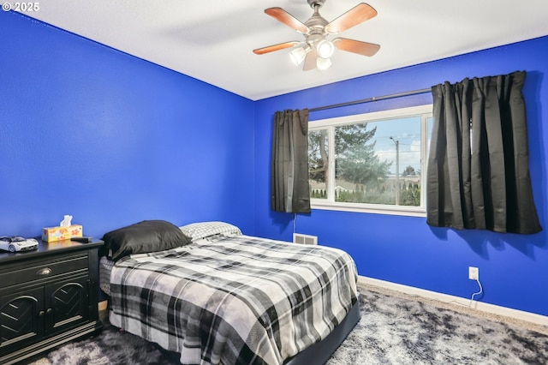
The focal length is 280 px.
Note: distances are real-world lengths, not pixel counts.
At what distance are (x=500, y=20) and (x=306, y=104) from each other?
2201mm

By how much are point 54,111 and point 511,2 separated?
144 inches

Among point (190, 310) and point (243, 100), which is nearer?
point (190, 310)

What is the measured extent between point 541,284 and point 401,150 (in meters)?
1.78

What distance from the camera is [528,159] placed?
2.50 meters

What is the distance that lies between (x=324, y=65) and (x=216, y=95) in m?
1.97

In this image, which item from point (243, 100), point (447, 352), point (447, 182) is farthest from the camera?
point (243, 100)

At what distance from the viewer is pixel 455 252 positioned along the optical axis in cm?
289

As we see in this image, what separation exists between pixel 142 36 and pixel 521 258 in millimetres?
4020

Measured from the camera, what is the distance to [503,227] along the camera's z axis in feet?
8.38

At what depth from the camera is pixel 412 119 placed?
3.25 m

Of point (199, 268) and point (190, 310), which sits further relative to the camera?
point (199, 268)

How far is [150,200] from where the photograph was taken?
3.07 m

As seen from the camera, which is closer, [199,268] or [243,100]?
[199,268]

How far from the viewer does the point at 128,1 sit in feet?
6.64

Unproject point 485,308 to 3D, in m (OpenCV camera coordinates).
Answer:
(2.07, 1.23, 2.73)

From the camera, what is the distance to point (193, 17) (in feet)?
7.34

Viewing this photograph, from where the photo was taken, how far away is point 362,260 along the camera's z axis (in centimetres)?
349

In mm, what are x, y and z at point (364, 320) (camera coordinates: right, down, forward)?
(801, 1226, 2477)

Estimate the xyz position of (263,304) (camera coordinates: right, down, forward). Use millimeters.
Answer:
(-59, 677, 1551)

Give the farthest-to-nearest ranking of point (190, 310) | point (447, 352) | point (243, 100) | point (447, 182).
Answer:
point (243, 100)
point (447, 182)
point (447, 352)
point (190, 310)

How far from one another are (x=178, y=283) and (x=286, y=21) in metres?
1.90

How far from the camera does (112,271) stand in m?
2.28
